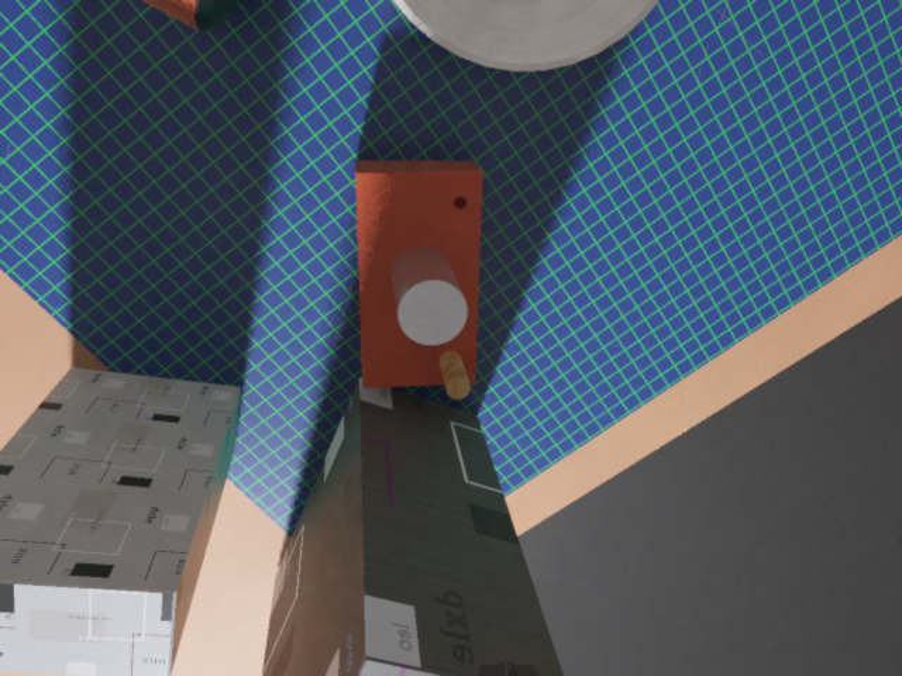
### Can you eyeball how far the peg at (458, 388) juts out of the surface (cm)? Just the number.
3

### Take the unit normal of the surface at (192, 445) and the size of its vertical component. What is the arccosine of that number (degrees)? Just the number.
90

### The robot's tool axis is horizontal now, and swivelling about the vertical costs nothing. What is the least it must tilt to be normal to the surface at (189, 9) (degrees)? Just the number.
32

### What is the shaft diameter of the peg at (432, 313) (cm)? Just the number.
3

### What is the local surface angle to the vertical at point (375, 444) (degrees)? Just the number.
0

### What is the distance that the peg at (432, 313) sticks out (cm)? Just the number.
5

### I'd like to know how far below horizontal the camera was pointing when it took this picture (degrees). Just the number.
66

